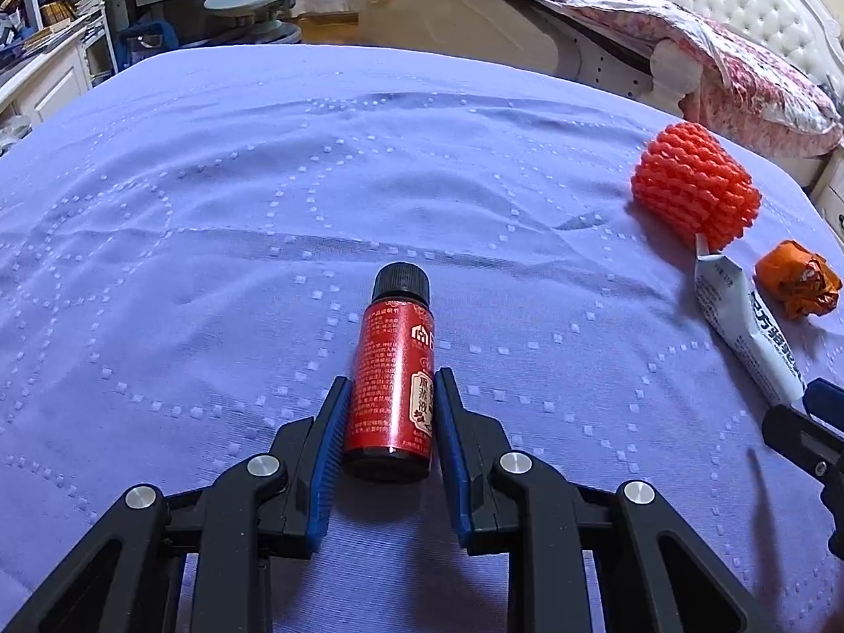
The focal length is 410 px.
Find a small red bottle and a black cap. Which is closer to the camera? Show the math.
Small red bottle: pixel (395, 382), depth ≈ 10.6 cm
Black cap: pixel (401, 283), depth ≈ 13.3 cm
Compare the depths: 10.6 < 13.3
Closer: small red bottle
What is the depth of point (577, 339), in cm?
14.4
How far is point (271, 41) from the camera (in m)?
1.836
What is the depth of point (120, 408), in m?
0.115
